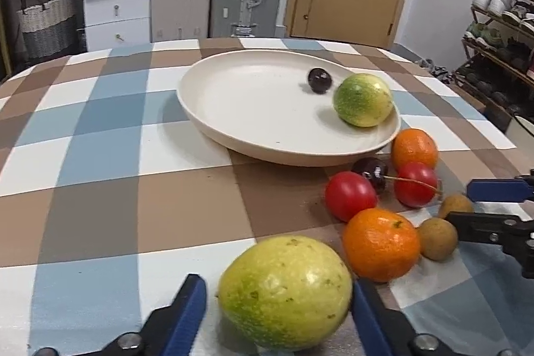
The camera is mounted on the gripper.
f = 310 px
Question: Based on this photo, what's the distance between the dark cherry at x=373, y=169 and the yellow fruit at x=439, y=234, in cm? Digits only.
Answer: 7.2

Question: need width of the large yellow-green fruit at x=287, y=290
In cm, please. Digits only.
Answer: 5.0

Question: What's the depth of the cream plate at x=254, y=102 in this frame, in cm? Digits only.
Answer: 30.9

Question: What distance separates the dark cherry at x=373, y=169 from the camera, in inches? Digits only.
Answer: 8.9

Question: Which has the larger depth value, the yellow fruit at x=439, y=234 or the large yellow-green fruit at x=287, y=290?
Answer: yellow fruit

